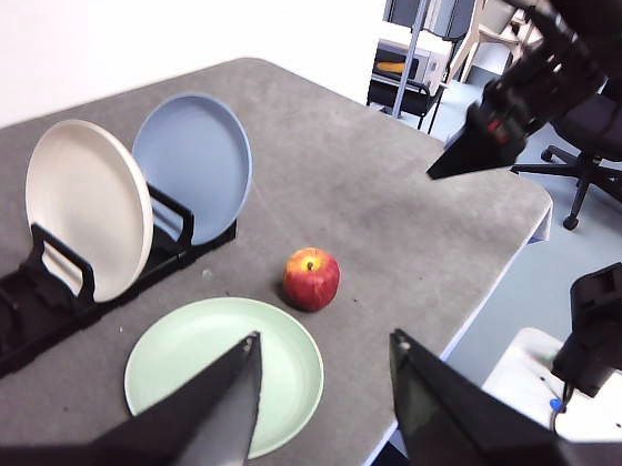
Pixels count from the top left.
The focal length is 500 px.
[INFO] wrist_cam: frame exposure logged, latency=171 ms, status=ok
Which sits closer to the camera, the office chair at 608,145 or the apple at 311,279, in this frame?
The apple.
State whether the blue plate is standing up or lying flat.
The blue plate is standing up in the rack.
Please estimate how far the apple at 311,279 lies from the green plate at 191,342. Answer in centimetres.
15.4 centimeters.
The surface at 116,284 — depth in centimetres?
57.4 centimeters.
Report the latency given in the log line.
171 ms
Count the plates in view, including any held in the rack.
There are three plates.
What's the distance between the office chair at 608,145 and the surface at 340,188 in centimetres?
182.7 centimeters.
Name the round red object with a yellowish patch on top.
An apple
